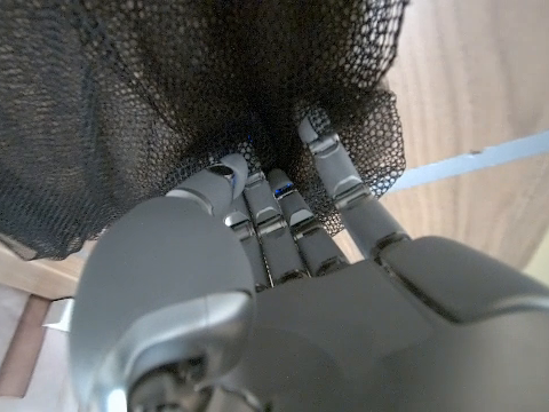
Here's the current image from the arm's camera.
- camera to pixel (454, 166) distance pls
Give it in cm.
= 16.8
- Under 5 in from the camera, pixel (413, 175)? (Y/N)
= N
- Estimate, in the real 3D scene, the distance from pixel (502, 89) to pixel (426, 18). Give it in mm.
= 54
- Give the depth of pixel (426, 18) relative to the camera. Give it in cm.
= 11.2
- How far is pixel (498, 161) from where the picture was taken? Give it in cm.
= 16.6
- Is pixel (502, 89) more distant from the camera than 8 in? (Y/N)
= N
